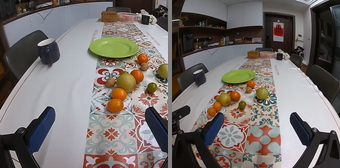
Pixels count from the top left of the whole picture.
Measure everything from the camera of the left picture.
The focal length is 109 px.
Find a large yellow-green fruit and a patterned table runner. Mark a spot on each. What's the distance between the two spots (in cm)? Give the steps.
Large yellow-green fruit: pixel (126, 82), depth ≈ 25.7 cm
Patterned table runner: pixel (111, 133), depth ≈ 19.8 cm
Gap in the image plane ≈ 10.7 cm
Depth gap = 25.7 - 19.8 = 5.9 cm
Distance = sqrt(gap in the image plane^2 + depth gap^2) = sqrt(10.7^2 + 5.9^2) = 12.2 cm
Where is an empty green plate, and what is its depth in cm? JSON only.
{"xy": [114, 47], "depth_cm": 48.8}
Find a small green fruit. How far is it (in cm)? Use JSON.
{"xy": [152, 87], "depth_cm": 26.3}
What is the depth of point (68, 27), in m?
1.933
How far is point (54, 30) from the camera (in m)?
1.437
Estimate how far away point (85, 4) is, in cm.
175.3
